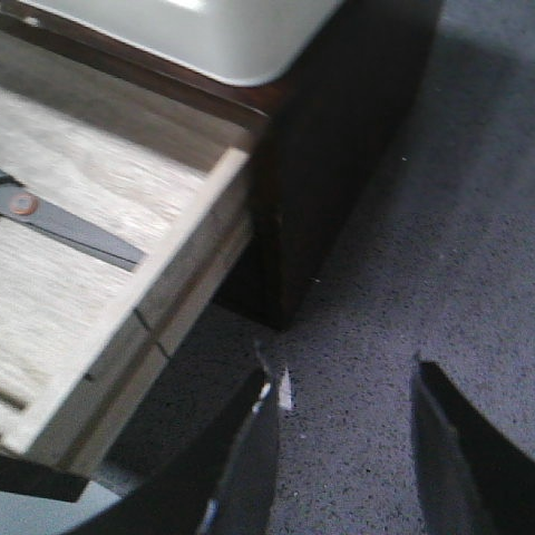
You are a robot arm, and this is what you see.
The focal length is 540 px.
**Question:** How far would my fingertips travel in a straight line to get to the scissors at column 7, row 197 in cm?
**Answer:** Distance is 23.3 cm.

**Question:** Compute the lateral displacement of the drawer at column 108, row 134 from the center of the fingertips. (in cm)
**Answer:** About 12.2 cm to the left, I think.

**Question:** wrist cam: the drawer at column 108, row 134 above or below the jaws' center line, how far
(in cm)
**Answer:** Just 2.9 cm up.

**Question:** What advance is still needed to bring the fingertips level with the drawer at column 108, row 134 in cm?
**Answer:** Something like 19.7 cm.

